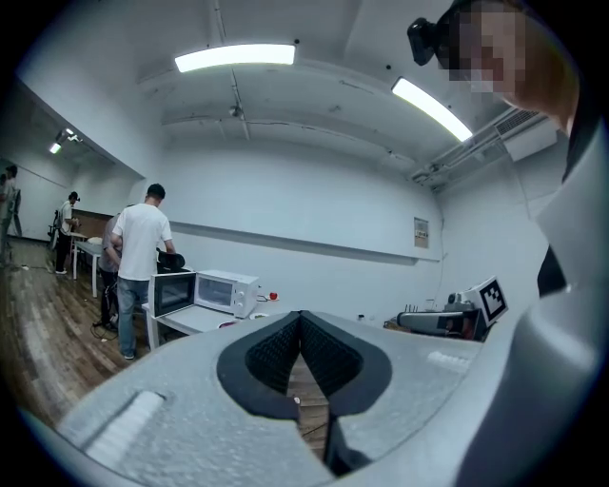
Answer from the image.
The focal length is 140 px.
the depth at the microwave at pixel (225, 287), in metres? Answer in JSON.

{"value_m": 1.01}

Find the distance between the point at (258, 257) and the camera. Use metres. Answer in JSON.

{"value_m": 2.08}

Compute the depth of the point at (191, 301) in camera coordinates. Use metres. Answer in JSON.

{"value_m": 0.86}

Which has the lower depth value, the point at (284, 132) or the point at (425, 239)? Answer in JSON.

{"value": "point at (284, 132)"}

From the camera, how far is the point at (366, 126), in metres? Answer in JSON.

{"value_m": 1.86}

